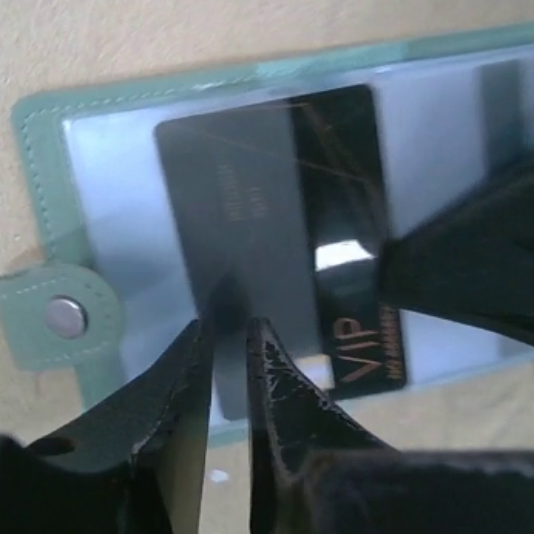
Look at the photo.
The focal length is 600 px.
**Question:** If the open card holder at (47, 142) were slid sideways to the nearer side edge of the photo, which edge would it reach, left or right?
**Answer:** left

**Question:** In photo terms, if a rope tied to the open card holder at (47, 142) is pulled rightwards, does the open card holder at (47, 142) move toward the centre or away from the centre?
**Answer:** toward the centre

